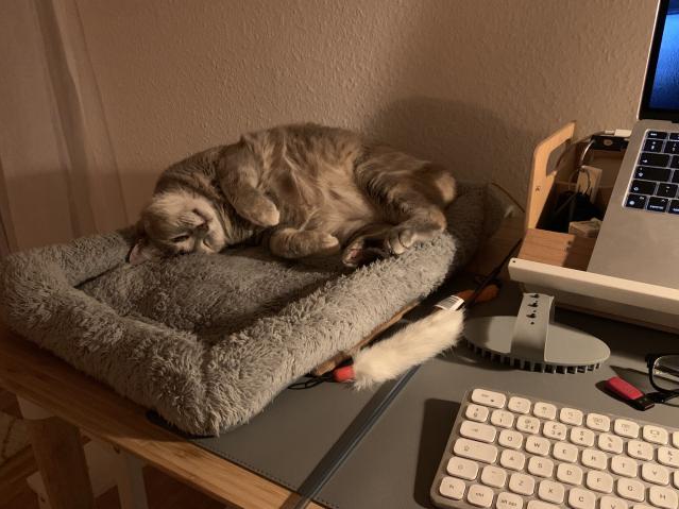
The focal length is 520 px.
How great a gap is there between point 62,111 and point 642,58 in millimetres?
1690

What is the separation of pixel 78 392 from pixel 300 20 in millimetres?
993

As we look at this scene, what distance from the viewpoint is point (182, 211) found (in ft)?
3.70

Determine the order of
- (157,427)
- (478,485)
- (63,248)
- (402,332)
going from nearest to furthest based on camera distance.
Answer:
(478,485) < (157,427) < (402,332) < (63,248)

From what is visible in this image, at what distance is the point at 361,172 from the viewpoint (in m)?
1.13

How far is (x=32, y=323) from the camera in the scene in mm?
755

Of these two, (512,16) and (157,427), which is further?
(512,16)

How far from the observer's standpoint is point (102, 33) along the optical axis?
1664 millimetres

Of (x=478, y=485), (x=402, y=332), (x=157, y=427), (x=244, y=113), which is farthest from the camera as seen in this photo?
(x=244, y=113)

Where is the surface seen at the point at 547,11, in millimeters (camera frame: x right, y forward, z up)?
(393, 982, 459)

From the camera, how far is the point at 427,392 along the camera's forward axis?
639mm

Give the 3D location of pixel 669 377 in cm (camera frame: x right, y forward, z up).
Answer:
(42, 66, -16)

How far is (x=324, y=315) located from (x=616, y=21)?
754 mm

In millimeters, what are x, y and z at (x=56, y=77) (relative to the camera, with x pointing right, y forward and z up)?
(-928, 1707, 583)

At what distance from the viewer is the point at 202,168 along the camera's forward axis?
120cm

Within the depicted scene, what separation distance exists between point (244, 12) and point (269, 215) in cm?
62

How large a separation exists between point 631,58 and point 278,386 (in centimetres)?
85

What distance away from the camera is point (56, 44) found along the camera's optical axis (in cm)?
167

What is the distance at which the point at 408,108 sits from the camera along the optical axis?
47.6 inches

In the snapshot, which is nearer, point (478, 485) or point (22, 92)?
point (478, 485)

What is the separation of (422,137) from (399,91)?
0.39 ft

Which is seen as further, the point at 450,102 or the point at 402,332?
the point at 450,102

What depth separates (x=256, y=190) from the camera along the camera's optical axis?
1.13 m
